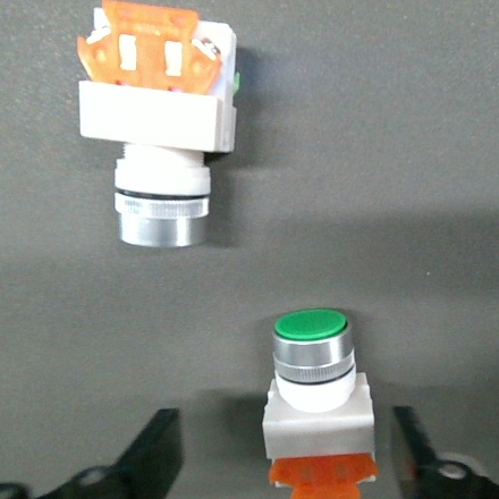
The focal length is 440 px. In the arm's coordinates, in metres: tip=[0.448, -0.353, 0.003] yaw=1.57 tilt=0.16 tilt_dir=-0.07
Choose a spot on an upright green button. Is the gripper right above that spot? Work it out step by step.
Upright green button: at (313, 386)
Going straight down, the gripper lands at: (287, 443)
Offset right in the picture ≈ 0.010 m
Offset up in the picture ≈ 0.030 m
Picture right, in the arm's axes = (cos(yaw), sin(yaw)) = (cos(1.57), sin(1.57)) = (0.001, 1.000)
Picture up, in the arm's axes = (-sin(yaw), cos(yaw)) = (-1.000, 0.001)
Move = offset right * picture right + offset up * picture up = 0.010 * (0.001, 1.000) + 0.030 * (-1.000, 0.001) = (-0.030, 0.010) m
New position = tip + move = (0.448, -0.353) + (-0.030, 0.010) = (0.418, -0.343) m
Distance to move = sqrt((-0.030)^2 + 0.010^2) = 0.032 m
Lined up (within 0.02 m)? 0.032 >= 0.02, so no
